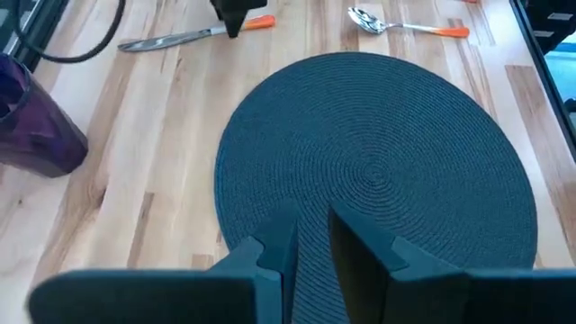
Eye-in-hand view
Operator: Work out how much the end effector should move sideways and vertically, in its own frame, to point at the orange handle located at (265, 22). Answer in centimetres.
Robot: Move the gripper 5.1 cm to the left and 10.9 cm up.
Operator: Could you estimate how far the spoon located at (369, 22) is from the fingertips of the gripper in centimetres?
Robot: I'd put it at 43.6 cm.
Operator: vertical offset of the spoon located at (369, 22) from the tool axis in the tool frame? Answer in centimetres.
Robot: For the arm to point straight at the spoon located at (369, 22), its up/down shift in the gripper frame is 11.0 cm up.
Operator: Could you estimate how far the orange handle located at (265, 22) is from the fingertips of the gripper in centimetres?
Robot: I'd put it at 41.5 cm.
